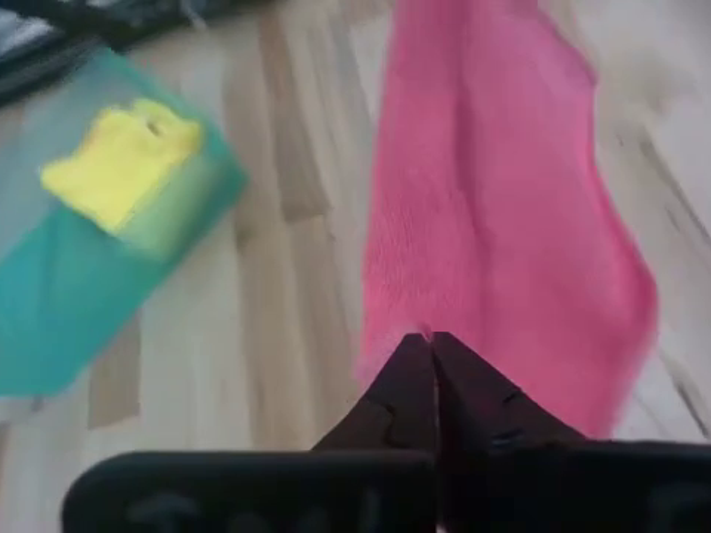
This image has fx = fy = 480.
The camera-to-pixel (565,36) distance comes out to three hundred sixty-seven millimetres.
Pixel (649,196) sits two hundred ninety-six millimetres from the camera.
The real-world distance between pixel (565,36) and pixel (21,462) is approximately five hundred twenty-seven millimetres.
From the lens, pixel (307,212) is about three hundred seventy-five millimetres away.
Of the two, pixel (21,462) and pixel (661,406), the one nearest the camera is pixel (661,406).
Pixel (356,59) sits four hundred twenty-five millimetres from the camera.
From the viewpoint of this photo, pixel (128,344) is three hundred eighty millimetres away.
